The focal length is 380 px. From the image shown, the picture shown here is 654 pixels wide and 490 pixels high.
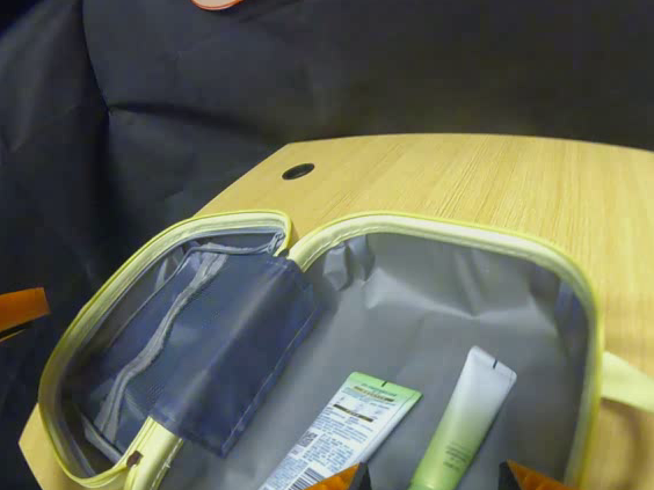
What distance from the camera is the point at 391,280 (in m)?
0.29

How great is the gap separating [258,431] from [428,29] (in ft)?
1.72

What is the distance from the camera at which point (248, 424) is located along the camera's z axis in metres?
0.22

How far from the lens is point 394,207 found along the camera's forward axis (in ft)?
1.38

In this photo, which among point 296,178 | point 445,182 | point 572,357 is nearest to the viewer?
point 572,357

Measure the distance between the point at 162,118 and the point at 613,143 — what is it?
86.7 centimetres

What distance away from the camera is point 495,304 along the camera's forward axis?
0.24m

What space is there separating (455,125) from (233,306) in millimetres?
442

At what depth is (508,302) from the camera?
0.762ft

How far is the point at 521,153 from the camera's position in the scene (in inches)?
17.01

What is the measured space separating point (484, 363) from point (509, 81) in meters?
0.41

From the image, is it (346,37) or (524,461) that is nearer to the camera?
(524,461)

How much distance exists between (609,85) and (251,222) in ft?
1.47

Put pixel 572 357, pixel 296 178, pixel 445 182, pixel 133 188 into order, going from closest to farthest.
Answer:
1. pixel 572 357
2. pixel 445 182
3. pixel 296 178
4. pixel 133 188

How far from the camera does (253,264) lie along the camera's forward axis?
336 millimetres

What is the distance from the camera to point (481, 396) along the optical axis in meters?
0.19

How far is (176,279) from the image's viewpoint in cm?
39.0

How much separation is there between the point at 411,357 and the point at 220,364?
0.425 feet

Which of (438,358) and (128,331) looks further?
(128,331)

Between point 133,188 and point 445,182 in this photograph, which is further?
point 133,188

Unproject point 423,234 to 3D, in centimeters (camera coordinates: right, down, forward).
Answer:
(6.8, -0.9, 25.8)

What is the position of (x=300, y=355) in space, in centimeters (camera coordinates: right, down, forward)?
(-2.1, 8.8, 26.0)

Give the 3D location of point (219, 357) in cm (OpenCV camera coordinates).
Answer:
(-7.0, 7.4, 21.6)
